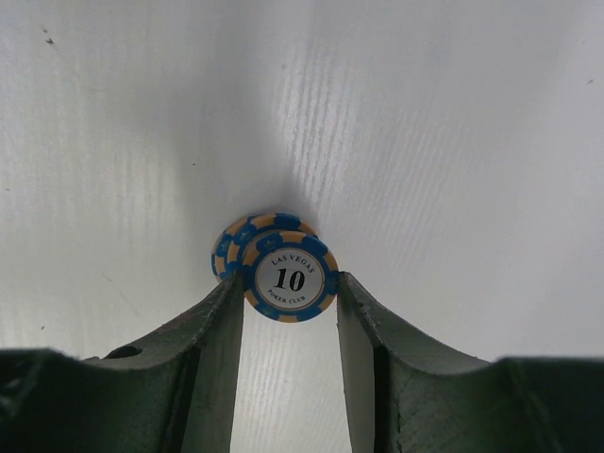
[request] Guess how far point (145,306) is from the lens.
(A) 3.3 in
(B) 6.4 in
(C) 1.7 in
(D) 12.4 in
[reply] B
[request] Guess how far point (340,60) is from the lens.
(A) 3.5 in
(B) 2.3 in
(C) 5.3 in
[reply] C
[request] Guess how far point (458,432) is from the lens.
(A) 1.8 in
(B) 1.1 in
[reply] A
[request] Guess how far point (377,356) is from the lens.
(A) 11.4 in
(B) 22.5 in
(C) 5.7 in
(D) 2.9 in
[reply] D
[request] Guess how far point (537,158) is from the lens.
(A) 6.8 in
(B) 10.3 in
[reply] A
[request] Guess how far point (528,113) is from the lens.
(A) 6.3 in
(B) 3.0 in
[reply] A
